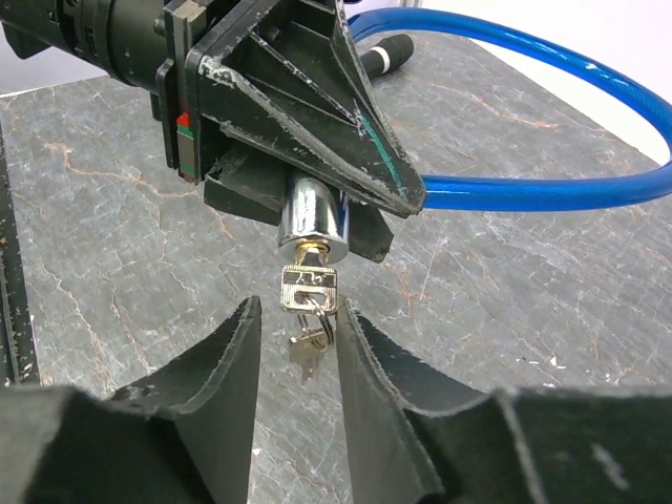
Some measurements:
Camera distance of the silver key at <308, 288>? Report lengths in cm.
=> Approx. 14.2 cm
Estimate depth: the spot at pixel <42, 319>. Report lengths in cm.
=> Approx. 34.8 cm
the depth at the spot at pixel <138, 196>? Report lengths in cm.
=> Approx. 44.9 cm
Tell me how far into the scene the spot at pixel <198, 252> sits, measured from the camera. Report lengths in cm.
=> Approx. 41.1 cm
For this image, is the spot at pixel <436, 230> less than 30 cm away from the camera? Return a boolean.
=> False
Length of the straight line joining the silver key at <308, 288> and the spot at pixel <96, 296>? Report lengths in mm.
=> Approx. 300 mm
